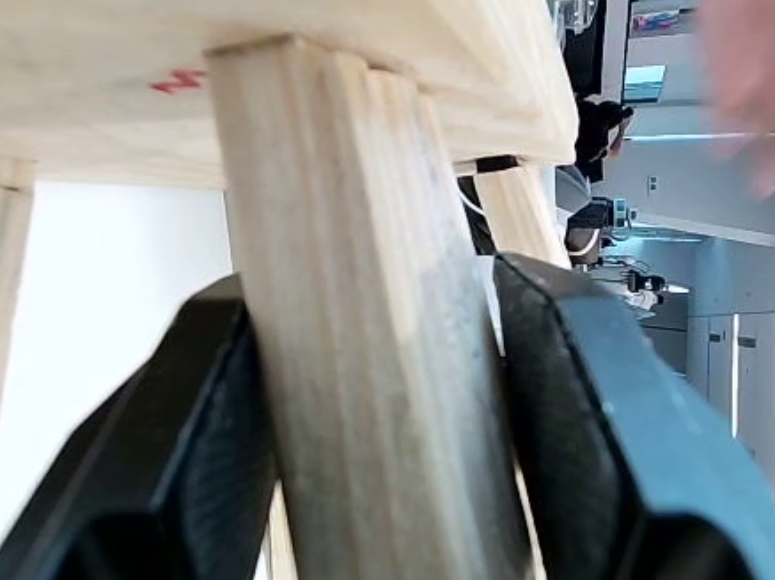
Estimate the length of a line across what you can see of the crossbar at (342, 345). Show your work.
Actual size ≈ 3.1 cm
Endpoints: (264, 361), (486, 317)
Apparent size = √((486 - 264)² + (361 - 317)²) = 226 px
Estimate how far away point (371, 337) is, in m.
0.063
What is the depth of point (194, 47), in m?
0.069
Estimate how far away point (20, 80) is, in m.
0.078
